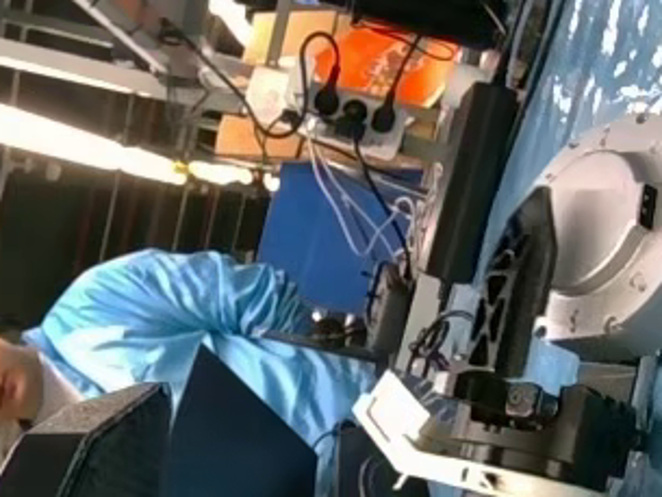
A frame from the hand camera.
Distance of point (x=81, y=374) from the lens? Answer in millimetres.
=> About 1135 millimetres.
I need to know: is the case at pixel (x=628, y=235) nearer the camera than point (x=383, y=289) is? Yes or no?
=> Yes.
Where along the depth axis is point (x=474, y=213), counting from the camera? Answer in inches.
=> About 32.5 inches.
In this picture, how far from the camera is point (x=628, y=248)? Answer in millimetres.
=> About 294 millimetres.
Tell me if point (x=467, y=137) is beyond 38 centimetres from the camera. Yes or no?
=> Yes.
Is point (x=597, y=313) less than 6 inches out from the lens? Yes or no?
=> No.
